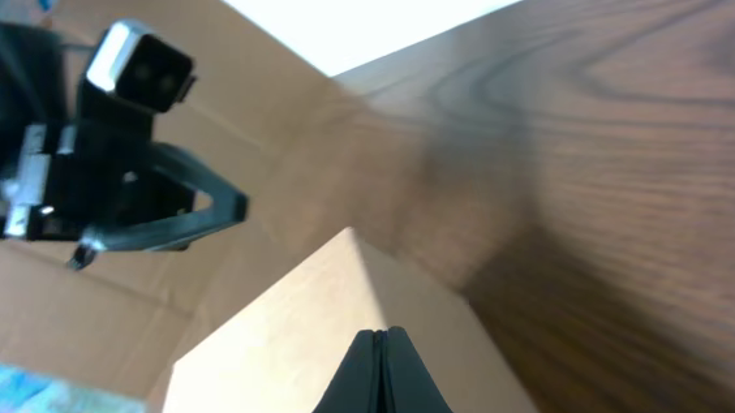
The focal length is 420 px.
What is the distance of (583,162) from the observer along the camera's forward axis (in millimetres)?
251

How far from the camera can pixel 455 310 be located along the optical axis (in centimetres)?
24.7

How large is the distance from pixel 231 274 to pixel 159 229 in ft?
2.061

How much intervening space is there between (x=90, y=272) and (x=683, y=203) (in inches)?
37.12

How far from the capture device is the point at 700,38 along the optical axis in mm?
224

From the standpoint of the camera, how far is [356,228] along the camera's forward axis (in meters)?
0.466

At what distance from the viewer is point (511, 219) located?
10.98 inches

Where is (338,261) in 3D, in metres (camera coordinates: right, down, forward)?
(-0.015, 0.029, 0.224)

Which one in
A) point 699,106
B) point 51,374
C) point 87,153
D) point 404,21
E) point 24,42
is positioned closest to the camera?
point 699,106

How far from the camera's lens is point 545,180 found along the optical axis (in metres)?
0.270

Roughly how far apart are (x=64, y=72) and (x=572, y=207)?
0.338m

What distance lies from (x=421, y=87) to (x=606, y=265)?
347 mm

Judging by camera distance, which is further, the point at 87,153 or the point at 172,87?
the point at 172,87

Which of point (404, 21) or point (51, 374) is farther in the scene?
point (51, 374)

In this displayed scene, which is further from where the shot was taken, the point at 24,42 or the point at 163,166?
the point at 24,42

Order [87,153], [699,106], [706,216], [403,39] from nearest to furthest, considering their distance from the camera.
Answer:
[706,216] → [699,106] → [87,153] → [403,39]

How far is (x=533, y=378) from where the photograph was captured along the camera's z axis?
0.213 meters

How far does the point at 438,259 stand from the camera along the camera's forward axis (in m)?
0.322

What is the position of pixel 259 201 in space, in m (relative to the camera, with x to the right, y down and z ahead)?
(-0.233, -0.012, 0.931)

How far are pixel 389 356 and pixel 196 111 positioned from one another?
34.94 inches

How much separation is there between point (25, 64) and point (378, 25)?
18.27 inches

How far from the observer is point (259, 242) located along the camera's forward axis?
0.770 meters

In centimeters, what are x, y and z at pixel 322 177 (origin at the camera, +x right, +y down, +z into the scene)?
(-6.8, -4.4, 65.5)
